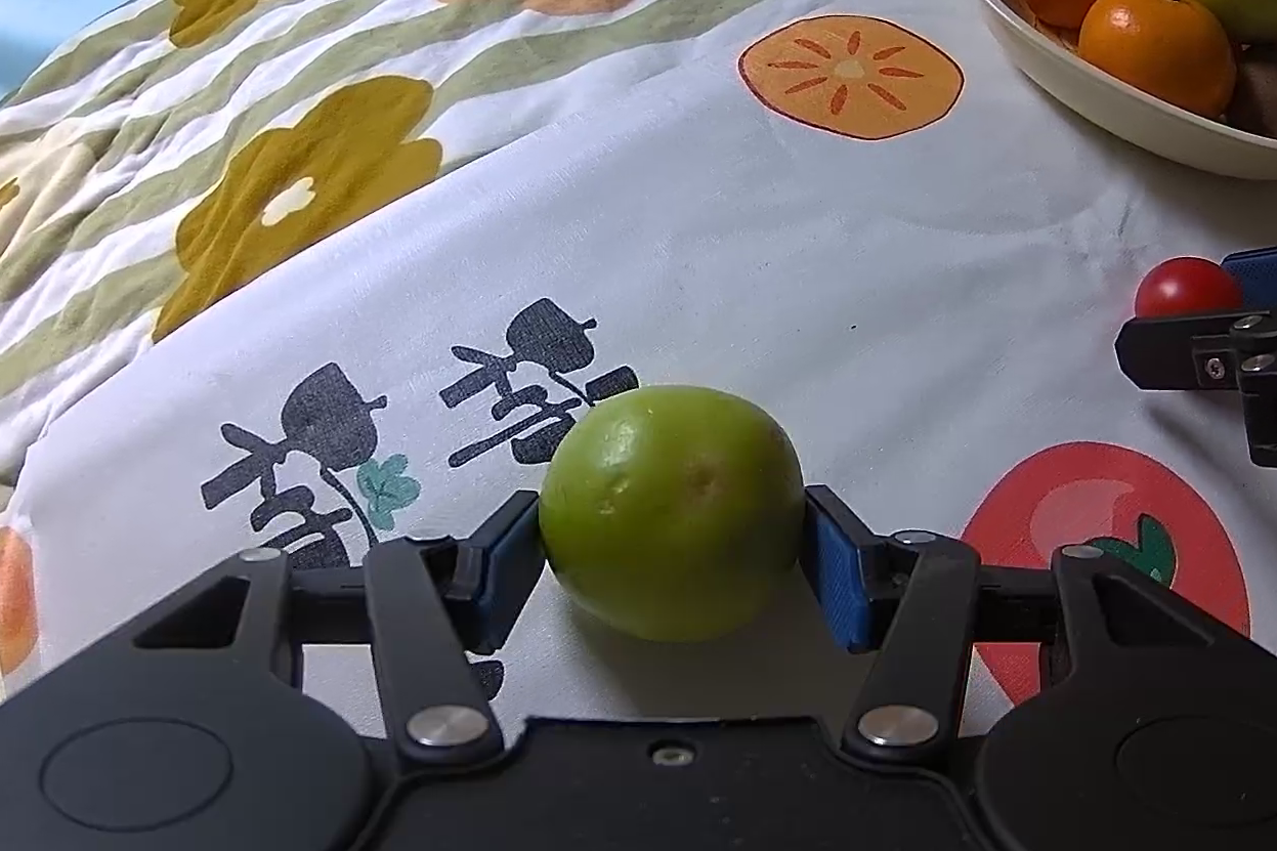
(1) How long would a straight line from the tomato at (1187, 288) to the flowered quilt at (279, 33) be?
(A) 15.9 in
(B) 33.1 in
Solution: (B) 33.1 in
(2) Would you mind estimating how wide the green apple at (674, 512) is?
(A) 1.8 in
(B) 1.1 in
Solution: (A) 1.8 in
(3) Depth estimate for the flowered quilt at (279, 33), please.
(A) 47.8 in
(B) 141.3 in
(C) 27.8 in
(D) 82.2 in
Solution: (C) 27.8 in
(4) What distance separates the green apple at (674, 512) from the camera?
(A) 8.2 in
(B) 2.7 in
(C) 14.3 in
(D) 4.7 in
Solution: (D) 4.7 in
